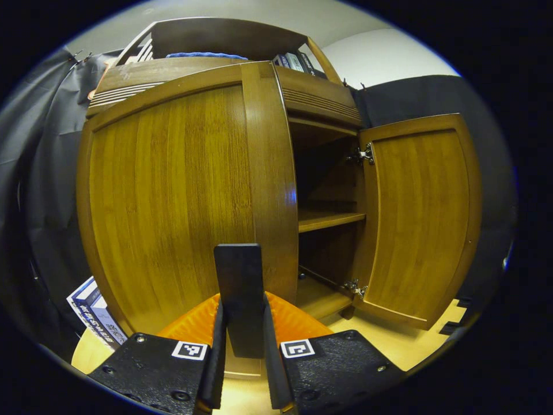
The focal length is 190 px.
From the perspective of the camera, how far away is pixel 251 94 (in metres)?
0.140

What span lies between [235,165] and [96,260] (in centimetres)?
23.8

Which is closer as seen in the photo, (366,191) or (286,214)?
(286,214)

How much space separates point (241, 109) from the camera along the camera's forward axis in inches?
5.68

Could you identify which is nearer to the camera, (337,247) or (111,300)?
(111,300)

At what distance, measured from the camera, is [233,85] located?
140 mm

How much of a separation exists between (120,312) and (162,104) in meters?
0.331

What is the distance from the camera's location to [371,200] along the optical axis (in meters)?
0.393

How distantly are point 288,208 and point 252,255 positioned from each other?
5.9 cm

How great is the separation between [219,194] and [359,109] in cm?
45.7

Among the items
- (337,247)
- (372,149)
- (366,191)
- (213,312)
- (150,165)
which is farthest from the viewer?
(337,247)

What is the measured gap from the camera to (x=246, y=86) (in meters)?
0.140

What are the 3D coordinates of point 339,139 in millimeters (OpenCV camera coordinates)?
(175, -204, 446)

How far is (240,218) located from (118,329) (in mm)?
356

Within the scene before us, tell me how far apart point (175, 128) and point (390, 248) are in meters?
0.456

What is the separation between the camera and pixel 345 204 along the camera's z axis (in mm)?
471

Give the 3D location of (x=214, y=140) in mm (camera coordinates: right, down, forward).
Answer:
(-52, -68, 145)

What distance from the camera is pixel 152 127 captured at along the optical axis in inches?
5.23

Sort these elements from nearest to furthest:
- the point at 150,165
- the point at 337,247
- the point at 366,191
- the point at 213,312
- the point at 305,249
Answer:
the point at 213,312, the point at 150,165, the point at 366,191, the point at 337,247, the point at 305,249

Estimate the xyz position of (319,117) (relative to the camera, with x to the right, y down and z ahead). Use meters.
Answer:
(0.093, -0.199, 0.320)

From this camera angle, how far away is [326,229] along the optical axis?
0.560 m

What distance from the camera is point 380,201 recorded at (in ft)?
1.221

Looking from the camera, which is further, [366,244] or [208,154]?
[366,244]
